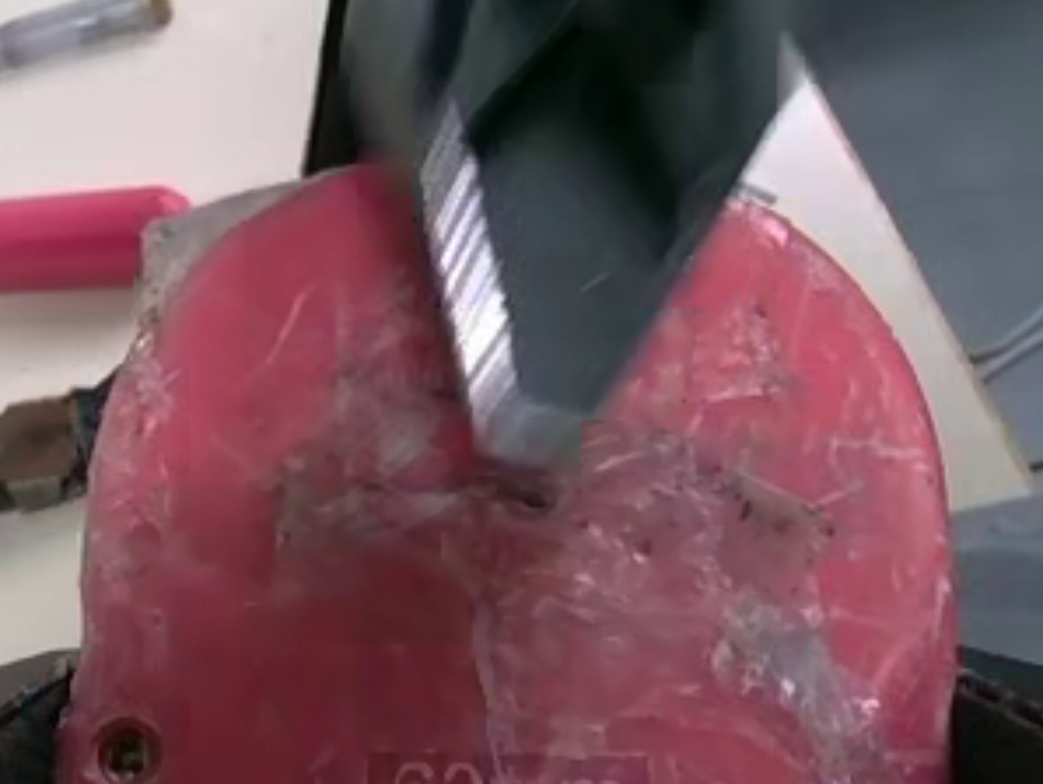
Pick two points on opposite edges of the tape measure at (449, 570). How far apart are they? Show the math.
Actual size ≈ 5.6 cm
Edge pixels: (89, 544), (955, 608)
Size in the image = √((955 − 89)² + (608 − 544)²) = 868 px
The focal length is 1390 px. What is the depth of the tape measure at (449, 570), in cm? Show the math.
Distance = focal length × actual size ÷ size in the image = 1390 × 5.6 ÷ 868 = 9.0 cm
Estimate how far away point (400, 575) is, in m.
0.087
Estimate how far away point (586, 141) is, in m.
0.081
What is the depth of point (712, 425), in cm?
8.9
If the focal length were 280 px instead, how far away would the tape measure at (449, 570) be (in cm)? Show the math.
Distance = focal length × actual size ÷ size in the image = 280 × 5.6 ÷ 868 = 1.8 cm
